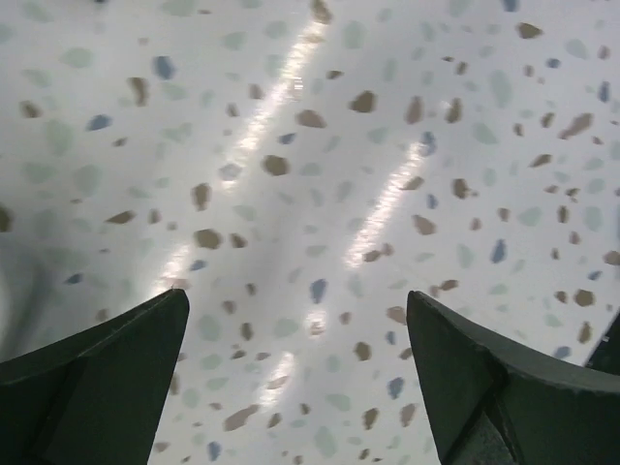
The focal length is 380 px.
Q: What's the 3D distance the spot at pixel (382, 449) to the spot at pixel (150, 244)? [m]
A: 0.244 meters
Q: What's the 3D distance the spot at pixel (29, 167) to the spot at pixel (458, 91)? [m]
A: 0.305 meters
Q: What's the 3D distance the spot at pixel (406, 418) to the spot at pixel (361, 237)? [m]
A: 0.155 meters
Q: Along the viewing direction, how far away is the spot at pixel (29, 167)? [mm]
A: 250 millimeters
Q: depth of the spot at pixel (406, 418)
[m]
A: 0.306 meters
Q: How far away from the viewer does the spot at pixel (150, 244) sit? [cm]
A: 26.6 centimeters
